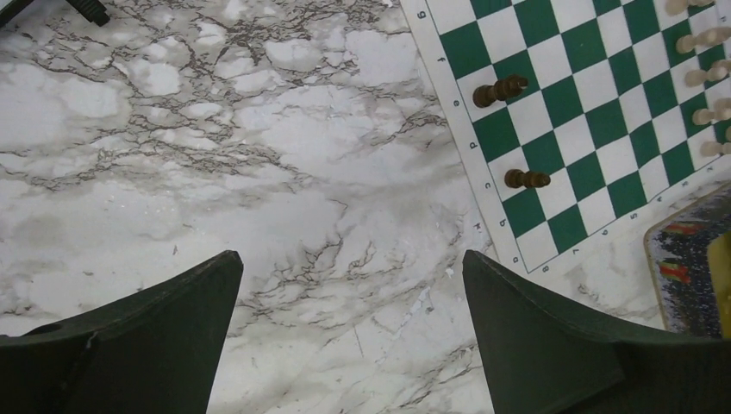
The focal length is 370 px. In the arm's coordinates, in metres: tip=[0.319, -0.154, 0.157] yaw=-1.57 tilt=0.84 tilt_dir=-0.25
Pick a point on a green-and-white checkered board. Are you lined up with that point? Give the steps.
Green-and-white checkered board: pixel (597, 128)
Spot straight below the gripper: (309, 223)
Error right in the picture ≈ 0.268 m
Error up in the picture ≈ 0.082 m
Picture right, in the arm's axes = (cos(yaw), sin(yaw)) = (cos(-1.57), sin(-1.57)) = (0.001, -1.000)
Picture up, in the arm's axes = (-sin(yaw), cos(yaw)) = (1.000, 0.001)
Move = error right × picture right + error up × picture up = 0.268 × (0.001, -1.000) + 0.082 × (1.000, 0.001) = (0.082, -0.268) m
Goal = tip + move = (0.319, -0.154) + (0.082, -0.268) = (0.401, -0.422) m
Distance to move = √(0.082² + (-0.268)²) = 0.280 m
Lined up (within 0.02 m)? 0.280 ≥ 0.02, so no
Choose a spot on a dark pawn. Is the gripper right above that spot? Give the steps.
Dark pawn: pixel (519, 178)
Spot straight below the gripper: (309, 223)
Error right in the picture ≈ 0.174 m
Error up in the picture ≈ 0.034 m
Picture right, in the arm's axes = (cos(yaw), sin(yaw)) = (cos(-1.57), sin(-1.57)) = (0.001, -1.000)
Picture up, in the arm's axes = (-sin(yaw), cos(yaw)) = (1.000, 0.001)
Move = error right × picture right + error up × picture up = 0.174 × (0.001, -1.000) + 0.034 × (1.000, 0.001) = (0.034, -0.174) m
Goal = tip + move = (0.319, -0.154) + (0.034, -0.174) = (0.353, -0.328) m
Distance to move = √(0.034² + (-0.174)²) = 0.177 m
Lined up (within 0.02 m)? 0.177 ≥ 0.02, so no
